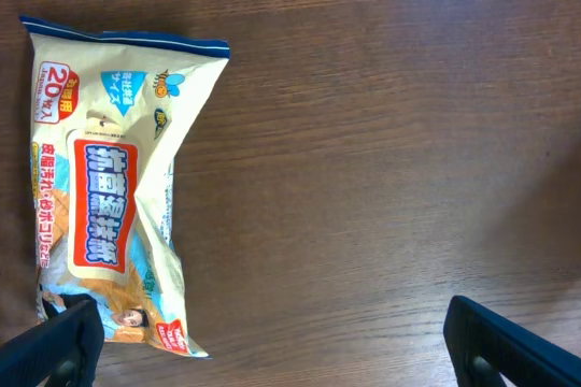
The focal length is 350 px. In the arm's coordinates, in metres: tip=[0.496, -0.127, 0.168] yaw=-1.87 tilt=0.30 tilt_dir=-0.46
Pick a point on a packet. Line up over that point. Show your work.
Packet: at (123, 82)
Spot straight below the gripper: (263, 201)
Offset right in the picture ≈ -0.085 m
Offset up in the picture ≈ 0.079 m
Picture right, in the arm's axes = (cos(yaw), sin(yaw)) = (cos(-1.87), sin(-1.87)) = (-0.295, -0.956)
Picture up, in the arm's axes = (-sin(yaw), cos(yaw)) = (0.956, -0.295)
Move = offset right × picture right + offset up × picture up = -0.085 × (-0.295, -0.956) + 0.079 × (0.956, -0.295) = (0.101, 0.058) m
New position = tip + move = (0.496, -0.127) + (0.101, 0.058) = (0.597, -0.069) m
Distance to move = √(0.101² + 0.058²) = 0.116 m
Lined up already (within 0.02 m)? 0.116 ≥ 0.02, so no
